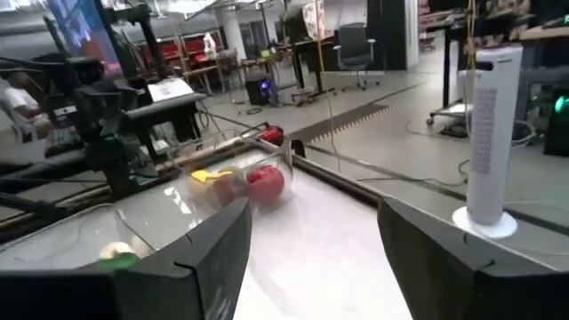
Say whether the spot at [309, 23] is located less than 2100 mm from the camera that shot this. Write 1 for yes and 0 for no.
0
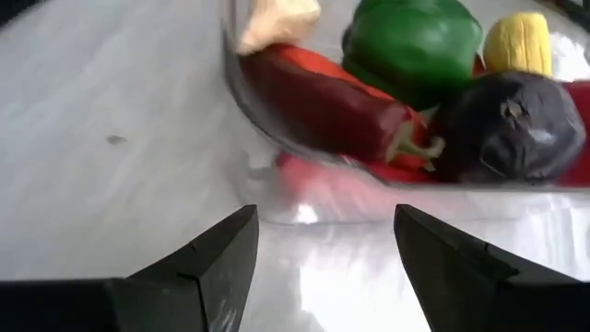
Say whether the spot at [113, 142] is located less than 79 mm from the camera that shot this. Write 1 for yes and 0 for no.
0
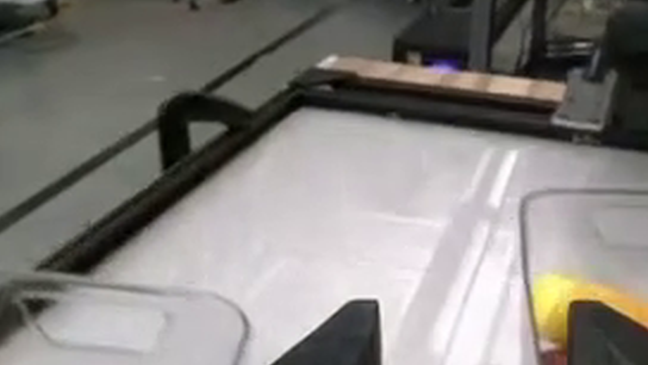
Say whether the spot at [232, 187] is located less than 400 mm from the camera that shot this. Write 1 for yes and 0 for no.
0
